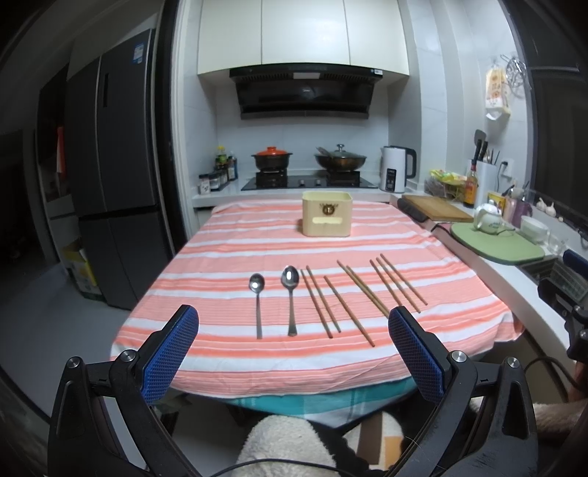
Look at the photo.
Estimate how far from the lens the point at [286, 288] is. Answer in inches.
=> 19.6 in
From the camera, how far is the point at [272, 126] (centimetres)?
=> 146.8 cm
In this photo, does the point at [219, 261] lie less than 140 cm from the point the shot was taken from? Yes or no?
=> Yes
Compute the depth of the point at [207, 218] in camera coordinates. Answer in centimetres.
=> 115.8 cm
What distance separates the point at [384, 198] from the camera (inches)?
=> 42.9 in
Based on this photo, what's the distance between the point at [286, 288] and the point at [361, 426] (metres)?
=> 0.333 m
